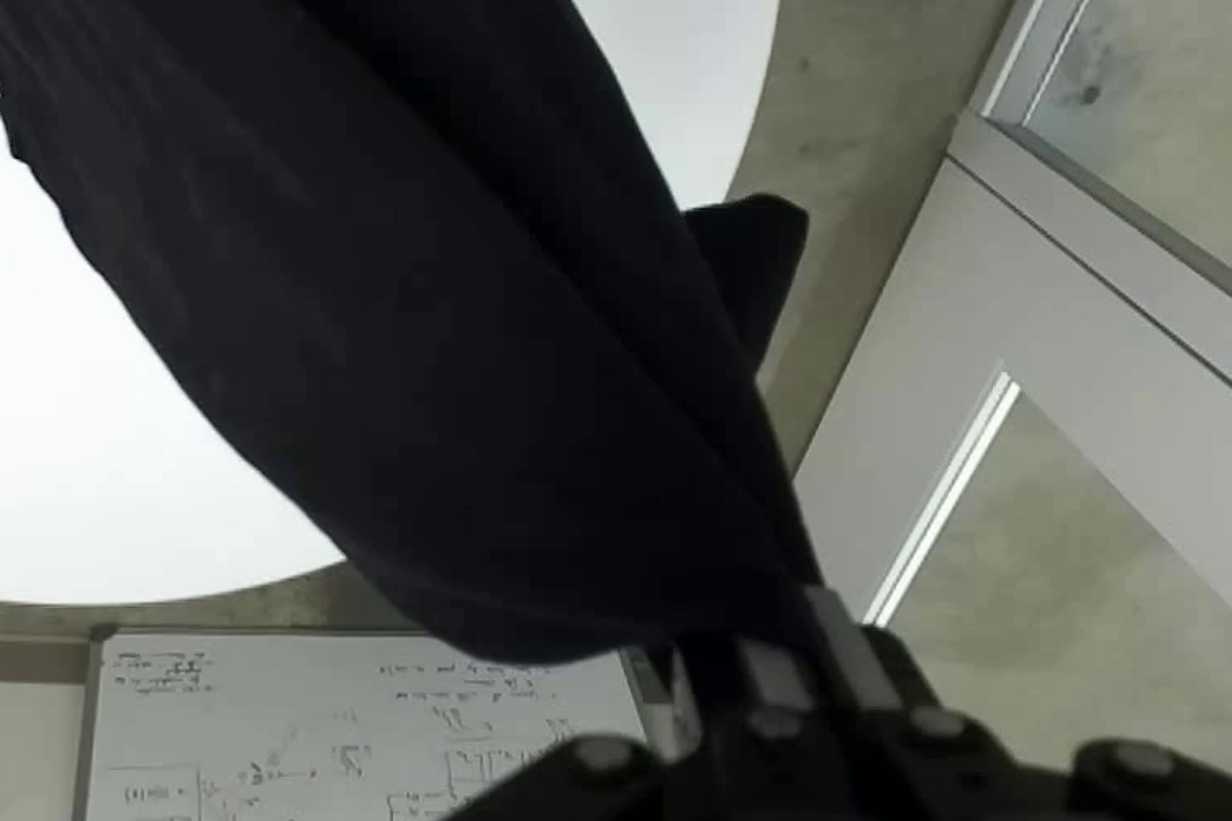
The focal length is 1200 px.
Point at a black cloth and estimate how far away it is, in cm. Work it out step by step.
Pixel: (426, 308)
Edge pixels: (180, 382), (623, 99)
Span in the image = √((623 - 180)² + (382 - 99)²) = 526 px
True span ≈ 7.6 cm
Distance from the camera = focal length · true span / span in the image = 1200 · 7.6 / 526 = 17.3 cm
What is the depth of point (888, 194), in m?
1.666
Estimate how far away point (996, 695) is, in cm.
234.1
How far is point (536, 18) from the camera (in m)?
0.168
